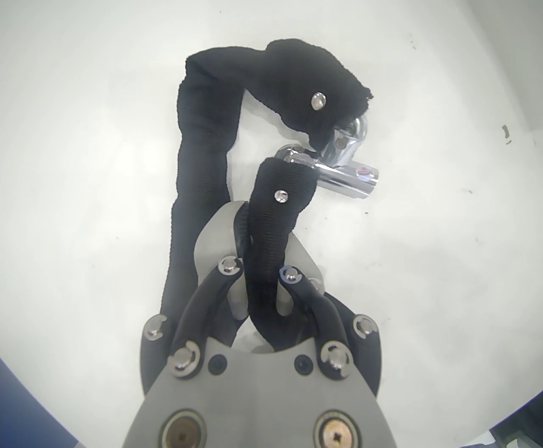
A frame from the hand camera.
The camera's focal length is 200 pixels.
[INFO] less depth (the chrome lock vs point [84, 204]): chrome lock
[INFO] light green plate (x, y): Not visible
[INFO] depth to point [183, 210] (cm): 11.7
